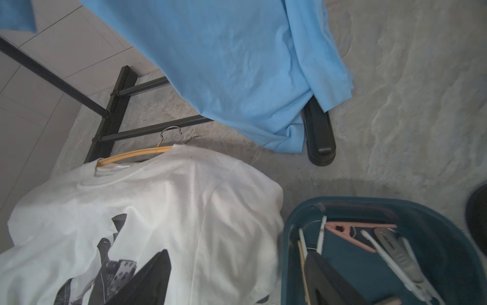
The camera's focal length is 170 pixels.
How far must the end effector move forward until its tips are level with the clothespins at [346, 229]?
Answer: 0.104 m.
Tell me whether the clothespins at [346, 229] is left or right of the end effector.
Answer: Right.
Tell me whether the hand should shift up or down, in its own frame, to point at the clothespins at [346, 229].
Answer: Down.
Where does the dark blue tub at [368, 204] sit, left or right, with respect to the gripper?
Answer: Right.
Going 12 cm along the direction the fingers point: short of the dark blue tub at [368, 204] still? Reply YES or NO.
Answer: NO.
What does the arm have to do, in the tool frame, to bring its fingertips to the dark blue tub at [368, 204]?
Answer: 0.149 m to the right, 0.039 m down and 0.091 m forward.
